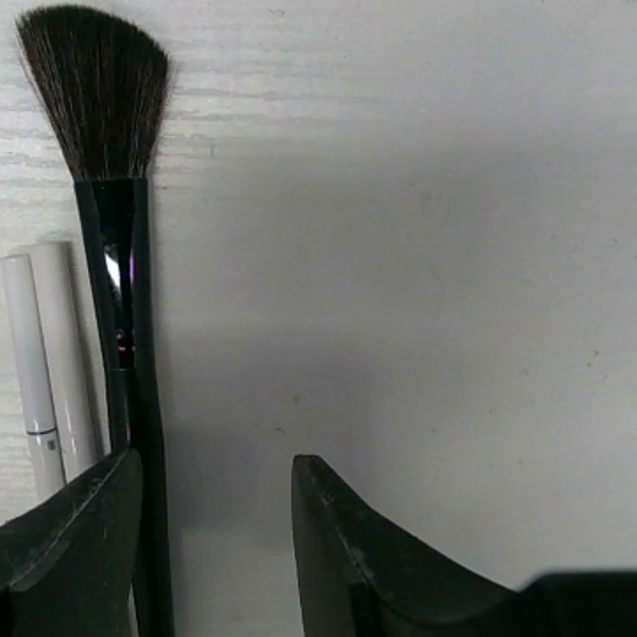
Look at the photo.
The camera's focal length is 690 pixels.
- fingertip-to-black brush at (x=117, y=254) lateral offset: left by 0.02 m
- the black brush at (x=117, y=254) distance along gripper axis: 0.03 m
